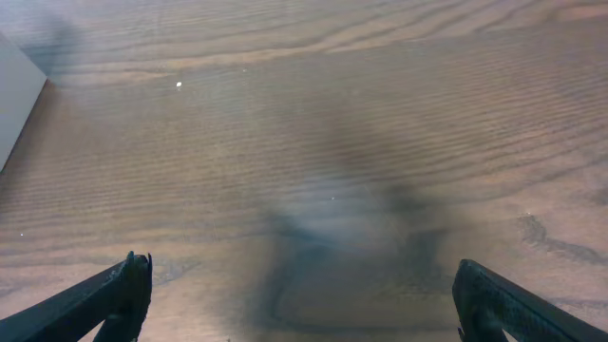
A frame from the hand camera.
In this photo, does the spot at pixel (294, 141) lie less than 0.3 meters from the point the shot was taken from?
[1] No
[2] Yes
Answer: 2
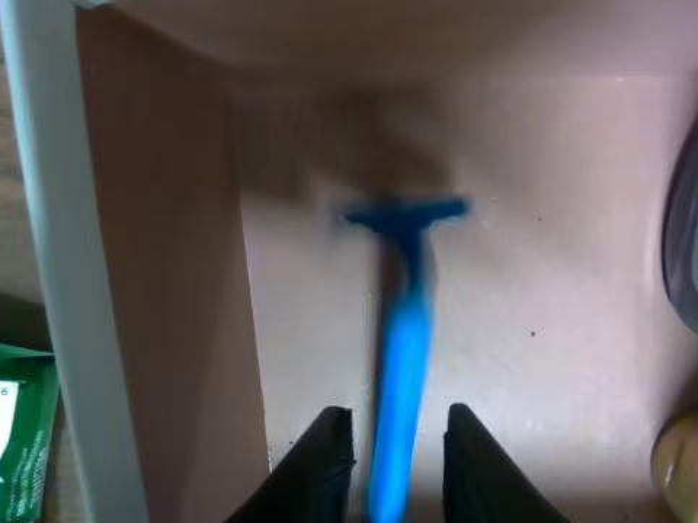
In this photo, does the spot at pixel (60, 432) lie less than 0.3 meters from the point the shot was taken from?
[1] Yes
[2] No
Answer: 1
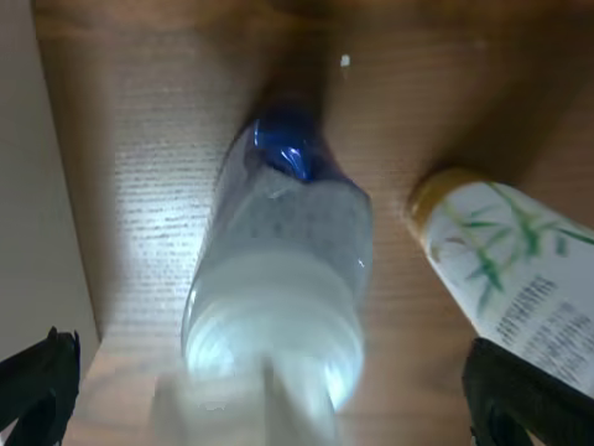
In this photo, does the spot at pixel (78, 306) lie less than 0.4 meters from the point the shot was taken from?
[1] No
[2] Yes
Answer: 2
